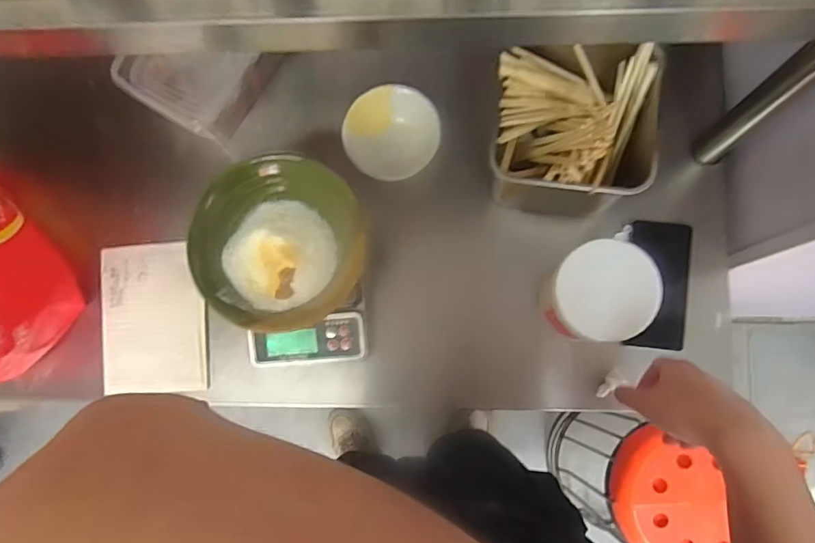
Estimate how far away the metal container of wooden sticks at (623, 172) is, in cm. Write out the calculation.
Endpoints: (490, 151), (659, 150)
Actual size ~ 19.7 cm
Apparent size = sqrt((659 - 490)**2 + (151 - 150)**2) = 169 px
Focal length ~ 510 px
Depth = focal length * actual size / apparent size = 510 * 19.7 / 169 = 59.4 cm
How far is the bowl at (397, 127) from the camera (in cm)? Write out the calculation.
Endpoints: (341, 133), (441, 133)
Actual size ~ 13.1 cm
Apparent size = 441 - 341 = 100 px
Depth = focal length * actual size / apparent size = 510 * 13.1 / 100 = 66.8 cm
